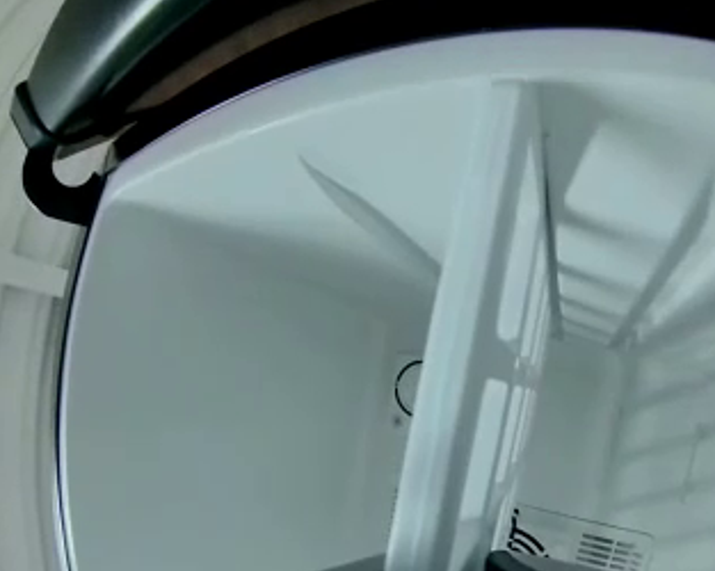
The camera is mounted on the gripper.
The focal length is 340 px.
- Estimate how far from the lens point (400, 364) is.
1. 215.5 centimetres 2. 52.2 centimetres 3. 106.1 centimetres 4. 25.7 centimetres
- 4.
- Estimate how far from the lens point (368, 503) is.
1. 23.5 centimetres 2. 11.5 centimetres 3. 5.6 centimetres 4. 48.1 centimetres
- 1.
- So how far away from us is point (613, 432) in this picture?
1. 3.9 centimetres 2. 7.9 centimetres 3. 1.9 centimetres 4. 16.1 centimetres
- 4.
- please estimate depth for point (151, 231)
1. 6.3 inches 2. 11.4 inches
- 1.
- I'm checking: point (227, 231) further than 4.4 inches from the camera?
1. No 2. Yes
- 2.
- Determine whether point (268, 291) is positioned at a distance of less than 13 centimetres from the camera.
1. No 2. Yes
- 1.
